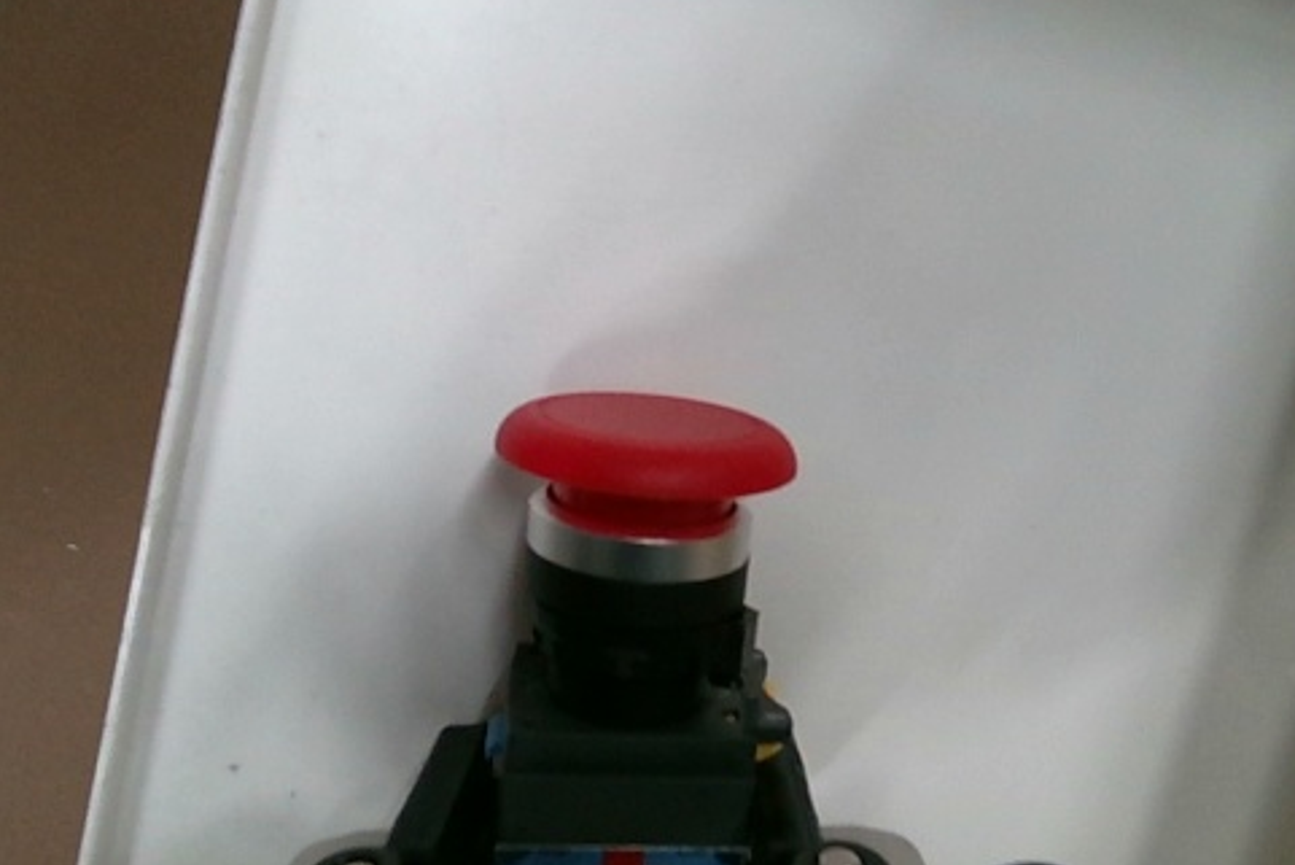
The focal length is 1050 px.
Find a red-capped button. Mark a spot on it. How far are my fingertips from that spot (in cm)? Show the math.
Where the fingertips would meet: pixel (616, 780), depth ~ 16.4 cm
Red-capped button: pixel (634, 462), depth ~ 12.5 cm
Ahead = object depth - fingertip depth = 12.5 - 16.4 = -3.9 cm
Right of the fingertips ~ 0.5 cm
Down from the fingertips ~ -5.2 cm
Distance = sqrt(ahead**2 + right**2 + down**2) = sqrt((-3.9)**2 + 0.5**2 + (-5.2)**2) = 6.5 cm
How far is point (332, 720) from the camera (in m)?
0.16
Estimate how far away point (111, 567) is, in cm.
28.8
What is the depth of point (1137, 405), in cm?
16.9
